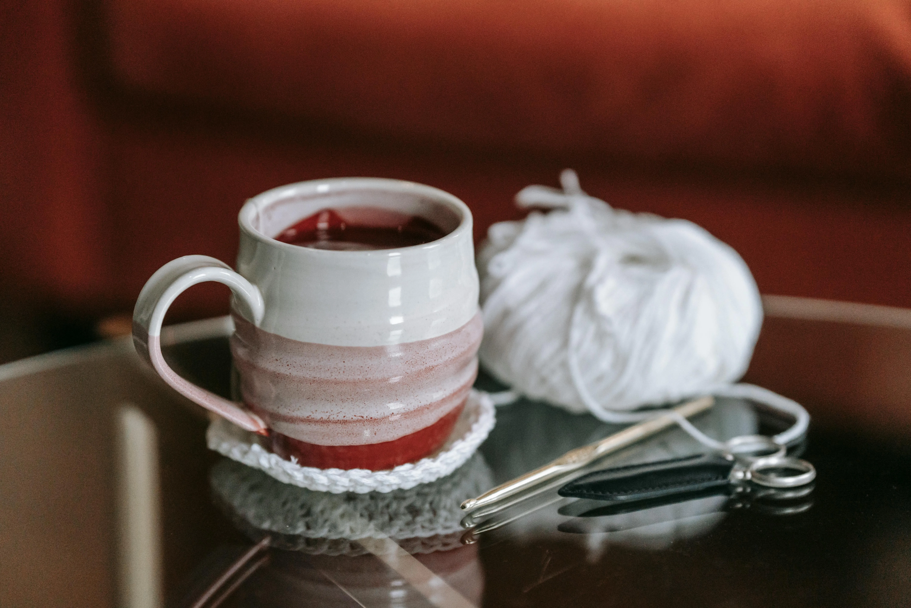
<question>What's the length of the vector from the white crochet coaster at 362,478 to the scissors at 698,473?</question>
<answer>About 12.0 centimeters apart.</answer>
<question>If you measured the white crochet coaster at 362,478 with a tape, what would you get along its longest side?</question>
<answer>My estimate is 9.2 centimeters.</answer>
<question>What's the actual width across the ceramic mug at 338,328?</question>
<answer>That'd be about 9.4 centimeters.</answer>
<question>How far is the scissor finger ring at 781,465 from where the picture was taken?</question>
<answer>It's roughly 43.6 centimeters from the lens.</answer>
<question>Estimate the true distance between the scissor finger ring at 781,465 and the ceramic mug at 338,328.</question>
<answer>It comes to 17.5 centimeters.</answer>
